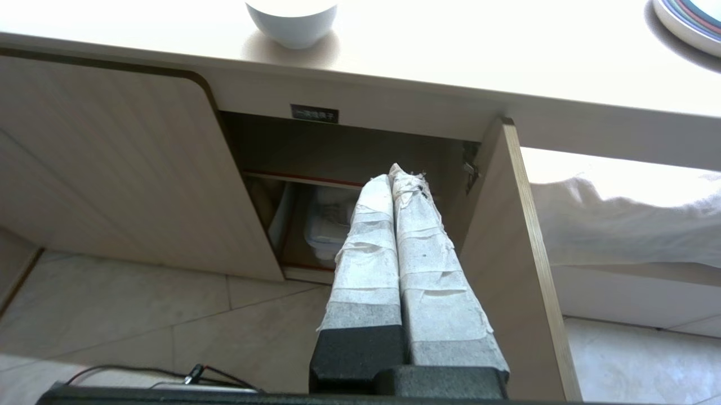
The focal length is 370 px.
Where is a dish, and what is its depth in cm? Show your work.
Pixel: (293, 19)
Opposite edges: (256, 24), (332, 24)
Size in the image = 332 − 256 = 76 px
Physical size ≈ 8.5 cm
Distance from the camera = focal length × physical size ÷ size in the image = 370 × 8.5 ÷ 76 = 41.4 cm
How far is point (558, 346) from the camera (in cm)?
32.3
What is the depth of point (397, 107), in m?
0.474
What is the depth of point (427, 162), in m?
0.905
